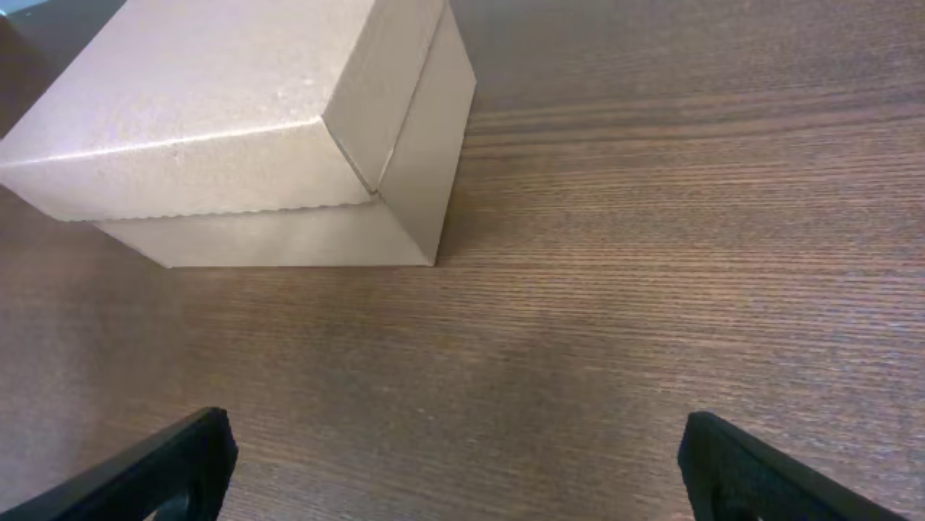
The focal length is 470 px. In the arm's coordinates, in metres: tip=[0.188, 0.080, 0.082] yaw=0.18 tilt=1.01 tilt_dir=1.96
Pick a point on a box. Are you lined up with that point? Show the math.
Box: pixel (377, 232)
Spot straight below the gripper: (541, 483)
Error right in the picture ≈ -0.060 m
Error up in the picture ≈ 0.101 m
Picture right, in the arm's axes = (cos(yaw), sin(yaw)) = (cos(0.18), sin(0.18)) = (0.984, 0.179)
Picture up, in the arm's axes = (-sin(yaw), cos(yaw)) = (-0.179, 0.984)
Move = error right × picture right + error up × picture up = -0.060 × (0.984, 0.179) + 0.101 × (-0.179, 0.984) = (-0.077, 0.089) m
Goal = tip + move = (0.188, 0.080) + (-0.077, 0.089) = (0.111, 0.169) m
Length of the move = √((-0.077)² + 0.089²) = 0.118 m
Lined up (within 0.02 m)? 0.118 ≥ 0.02, so no
